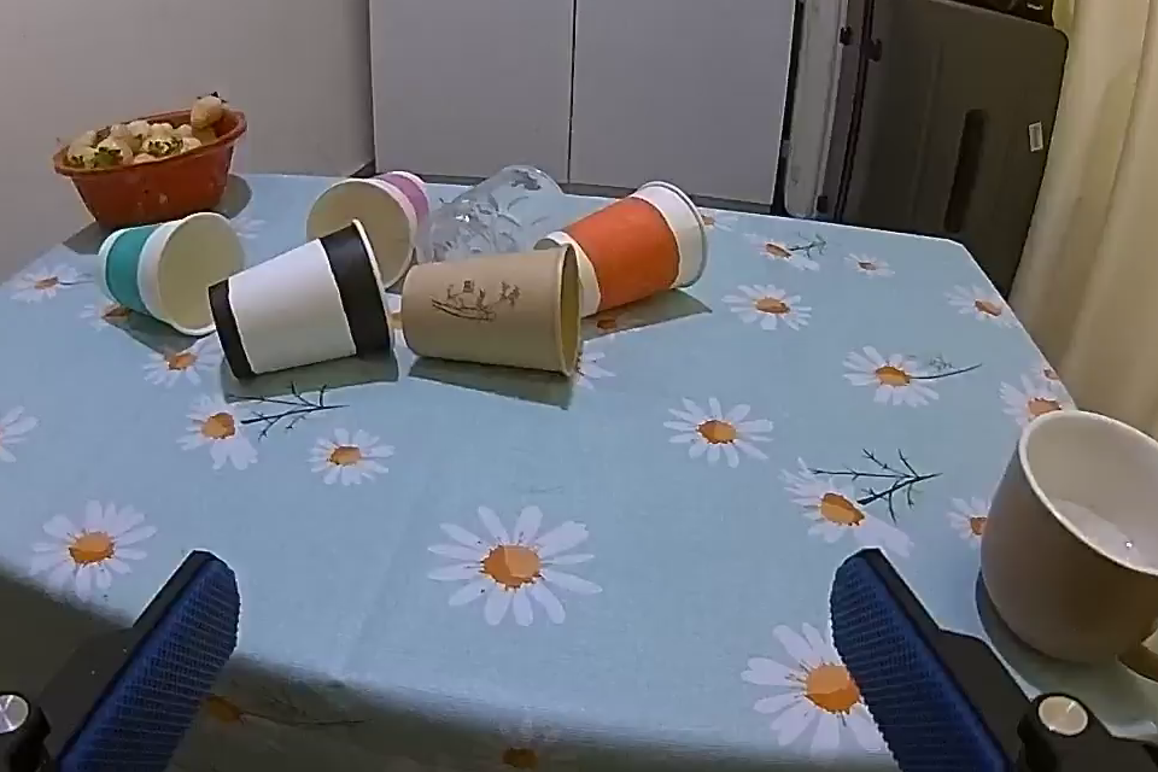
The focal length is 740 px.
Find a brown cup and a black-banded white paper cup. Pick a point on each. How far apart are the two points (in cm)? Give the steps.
Brown cup: at (508, 310), depth ≈ 37.3 cm
Black-banded white paper cup: at (306, 304), depth ≈ 37.6 cm
Difference in the image plane ≈ 10.6 cm
Depth difference = 37.6 - 37.3 = 0.3 cm
Straight-line distance = √(difference in the image plane² + depth difference²) = √(10.6² + 0.3²) = 10.6 cm
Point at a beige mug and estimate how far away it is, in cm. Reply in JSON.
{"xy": [1097, 571], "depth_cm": 19.2}
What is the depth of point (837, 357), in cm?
42.8
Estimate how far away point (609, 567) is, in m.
0.288
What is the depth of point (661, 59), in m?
1.608
